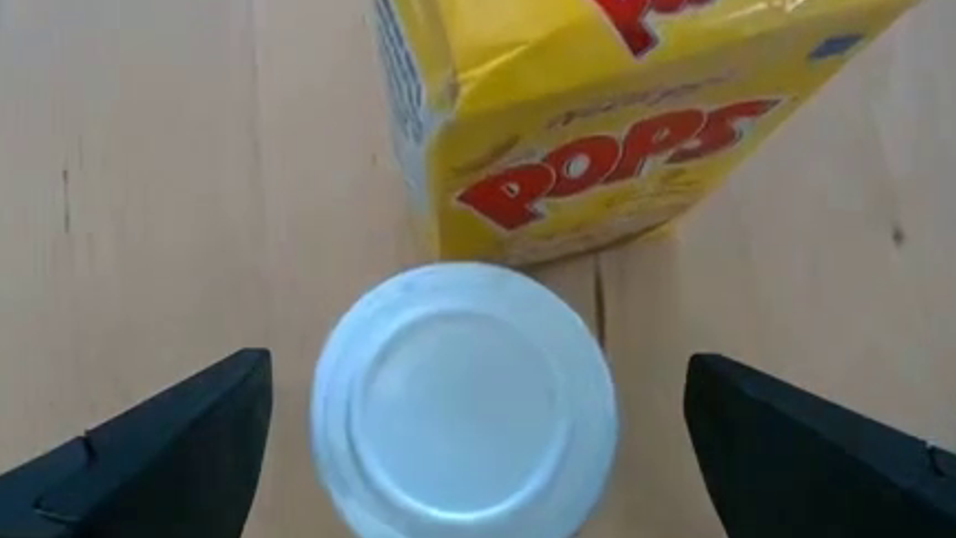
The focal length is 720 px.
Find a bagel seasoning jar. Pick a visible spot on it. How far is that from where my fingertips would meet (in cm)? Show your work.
Where the fingertips would meet: at (475, 383), depth ≈ 11.0 cm
Bagel seasoning jar: at (465, 415), depth ≈ 10.1 cm
Forward = object depth - fingertip depth = 10.1 - 11.0 = -0.9 cm
Right of the fingertips ≈ -0.2 cm
Down from the fingertips ≈ 0.3 cm
Total distance = sqrt(forward^2 + right^2 + down^2) = sqrt((-0.9)^2 + (-0.2)^2 + 0.3^2) = 1.0 cm
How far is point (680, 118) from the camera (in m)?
0.12
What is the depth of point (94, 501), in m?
0.06
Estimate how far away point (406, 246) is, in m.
0.22
